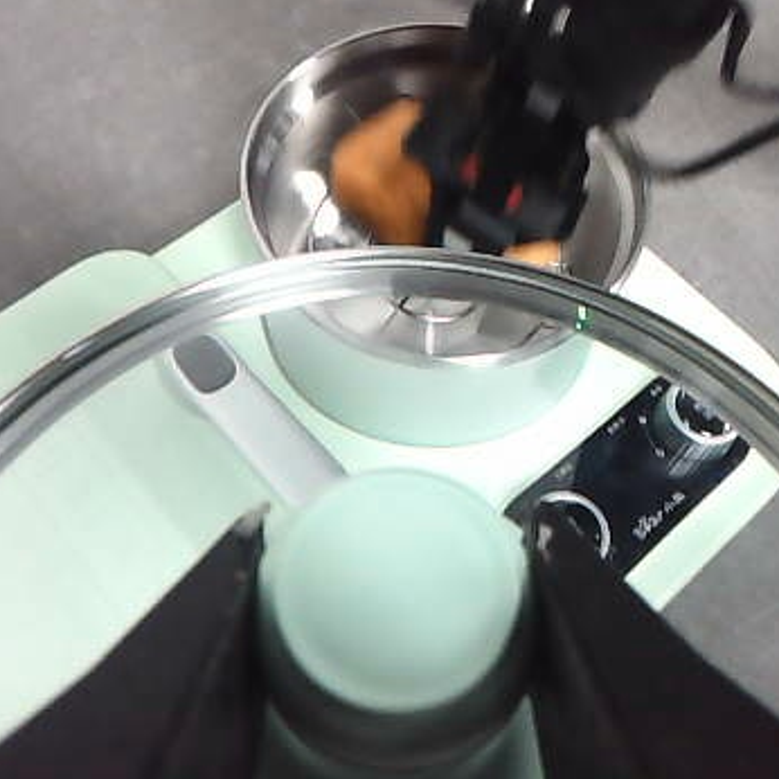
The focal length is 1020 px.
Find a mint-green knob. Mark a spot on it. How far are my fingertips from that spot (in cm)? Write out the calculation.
Where the fingertips would meet: at (403, 543), depth ~ 12.3 cm
Mint-green knob: at (395, 579), depth ~ 10.6 cm
Ahead = object depth - fingertip depth = 10.6 - 12.3 = -1.7 cm
Right of the fingertips ~ -0.1 cm
Down from the fingertips ~ 0.0 cm
Straight-line distance = sqrt(ahead**2 + right**2 + down**2) = sqrt((-1.7)**2 + (-0.1)**2 + 0.0**2) = 1.7 cm
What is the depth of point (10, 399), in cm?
15.8
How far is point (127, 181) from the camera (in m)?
0.556
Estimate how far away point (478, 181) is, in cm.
36.5
